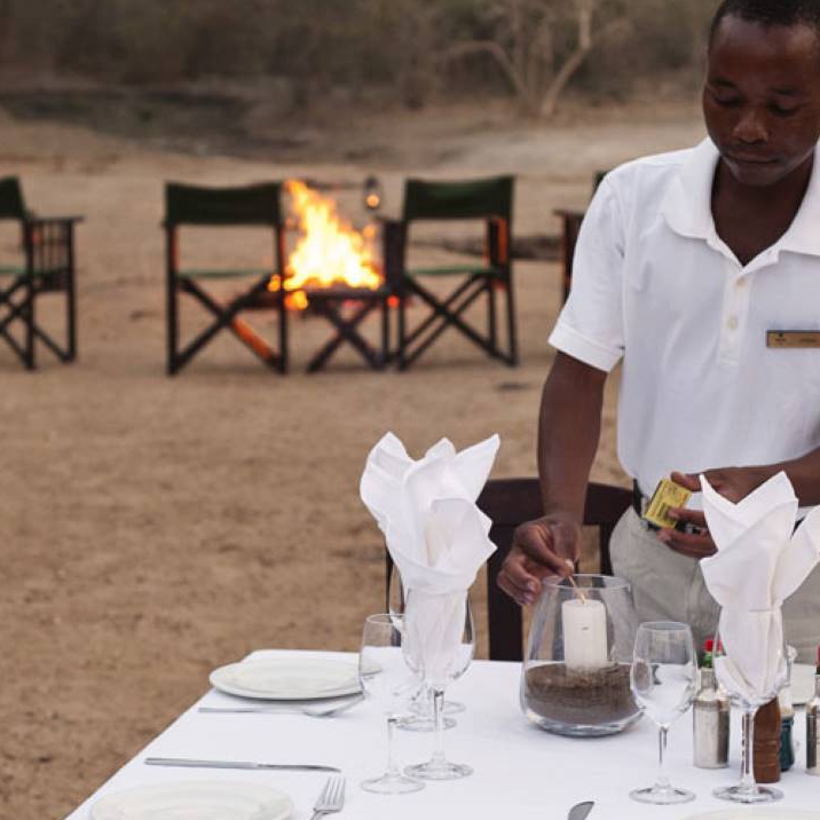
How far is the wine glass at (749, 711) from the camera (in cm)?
261.5
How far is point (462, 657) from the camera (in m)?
2.88
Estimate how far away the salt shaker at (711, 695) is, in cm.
279.7
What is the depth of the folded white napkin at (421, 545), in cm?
278.1
